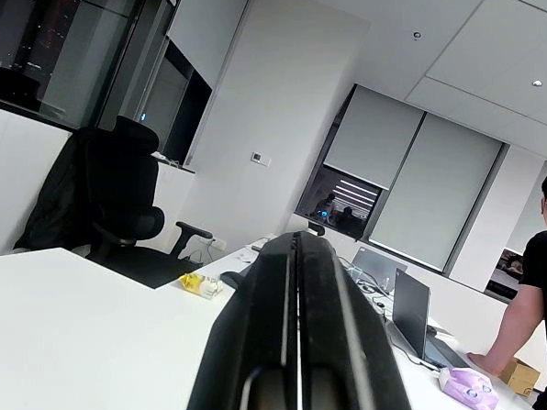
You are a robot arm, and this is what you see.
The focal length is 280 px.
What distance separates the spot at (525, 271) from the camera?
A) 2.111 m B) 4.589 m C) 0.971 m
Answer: C) 0.971 m
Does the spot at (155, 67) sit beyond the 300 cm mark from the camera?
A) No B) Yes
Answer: A) No
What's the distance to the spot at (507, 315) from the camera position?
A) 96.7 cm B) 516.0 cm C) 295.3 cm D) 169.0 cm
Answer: A) 96.7 cm
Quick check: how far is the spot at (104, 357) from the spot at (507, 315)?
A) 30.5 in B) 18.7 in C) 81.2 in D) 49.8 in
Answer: D) 49.8 in
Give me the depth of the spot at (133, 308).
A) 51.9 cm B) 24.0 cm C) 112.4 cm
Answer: A) 51.9 cm
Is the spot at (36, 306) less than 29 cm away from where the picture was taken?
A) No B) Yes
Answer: A) No
